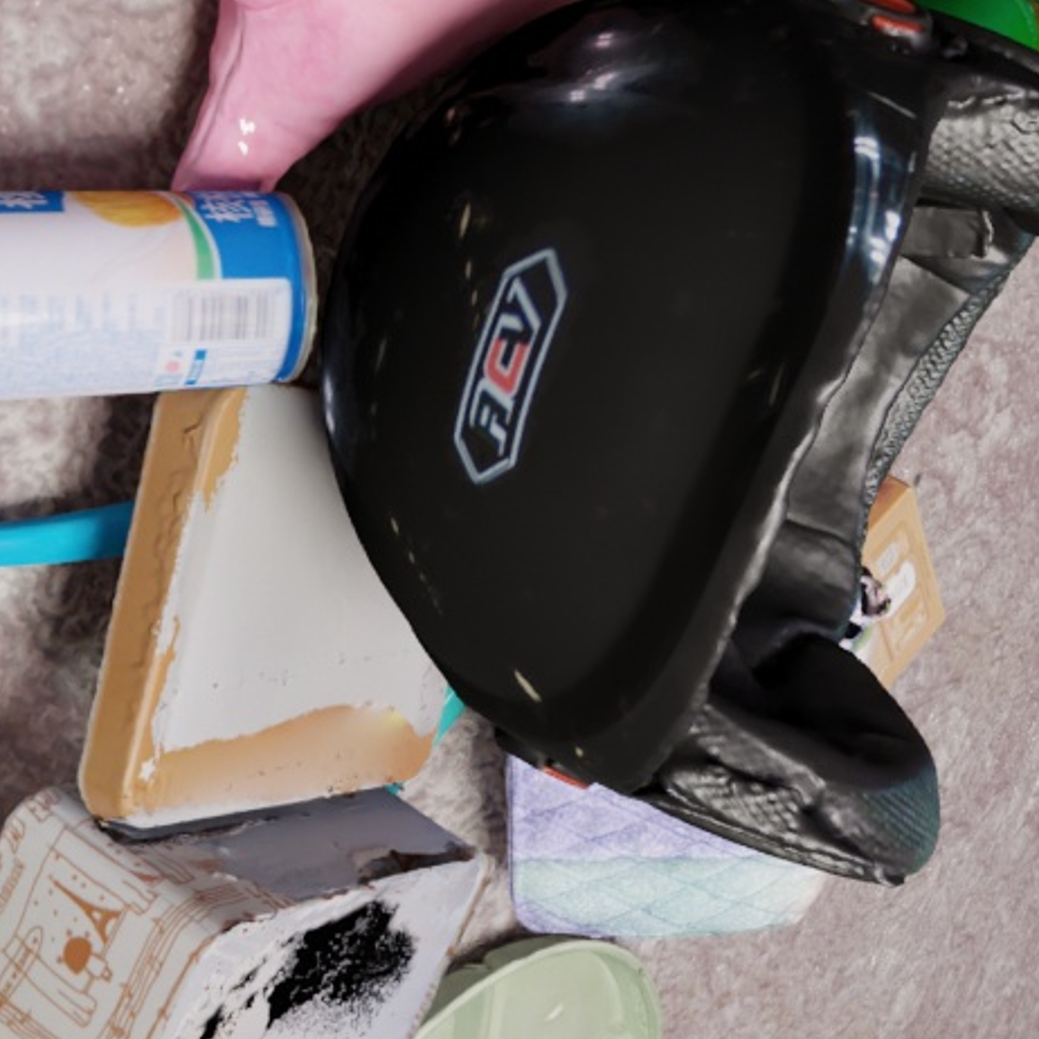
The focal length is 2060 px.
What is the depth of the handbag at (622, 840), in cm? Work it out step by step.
Opposite edges: (508, 805), (899, 598)
Real size ~ 16.6 cm
Size in pixels = sqrt((899 - 508)**2 + (805 - 598)**2) = 442 px
Depth = focal length * real size / size in pixels = 2060 * 16.6 / 442 = 77.4 cm
